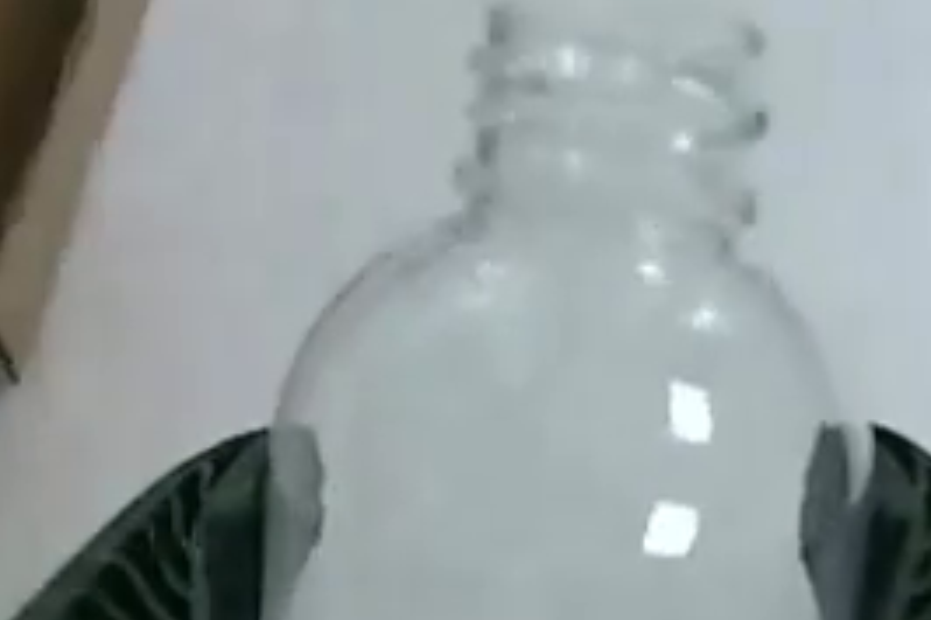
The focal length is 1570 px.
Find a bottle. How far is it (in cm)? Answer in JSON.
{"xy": [565, 450], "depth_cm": 11.8}
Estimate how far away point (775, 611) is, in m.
0.120
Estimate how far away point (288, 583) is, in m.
0.124
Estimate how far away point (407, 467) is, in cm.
12.0
